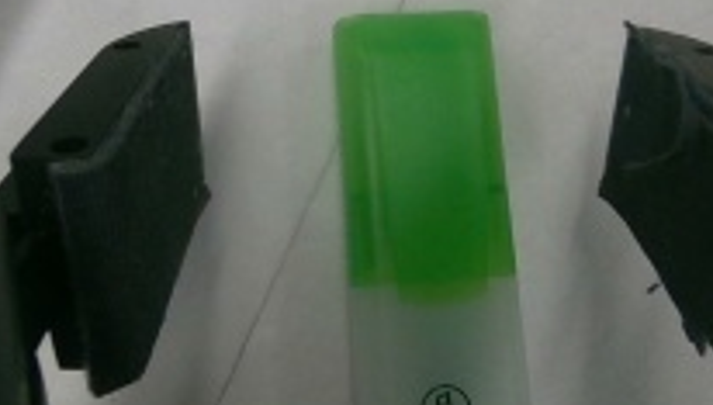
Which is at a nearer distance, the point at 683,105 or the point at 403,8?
the point at 683,105

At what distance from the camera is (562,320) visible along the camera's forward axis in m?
0.116

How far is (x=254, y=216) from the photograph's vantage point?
113mm

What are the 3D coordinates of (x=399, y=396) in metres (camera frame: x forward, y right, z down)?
(0.099, 0.006, 0.025)

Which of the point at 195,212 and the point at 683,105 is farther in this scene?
the point at 195,212

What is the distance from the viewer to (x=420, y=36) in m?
0.105

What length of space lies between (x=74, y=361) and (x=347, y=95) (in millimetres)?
49

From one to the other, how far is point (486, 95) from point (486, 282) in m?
0.026

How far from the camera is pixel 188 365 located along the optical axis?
111 mm

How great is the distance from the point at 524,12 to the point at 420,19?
0.94 inches

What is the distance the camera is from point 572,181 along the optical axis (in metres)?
0.118

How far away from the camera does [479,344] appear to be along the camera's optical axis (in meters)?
0.101

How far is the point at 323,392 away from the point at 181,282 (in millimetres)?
27

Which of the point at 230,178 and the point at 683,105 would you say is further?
the point at 230,178

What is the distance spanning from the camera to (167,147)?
9.1cm

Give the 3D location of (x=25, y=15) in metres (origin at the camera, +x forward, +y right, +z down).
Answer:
(0.114, -0.051, -0.029)

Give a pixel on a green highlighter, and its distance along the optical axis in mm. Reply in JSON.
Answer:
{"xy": [427, 257], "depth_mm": 100}

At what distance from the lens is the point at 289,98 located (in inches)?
4.55
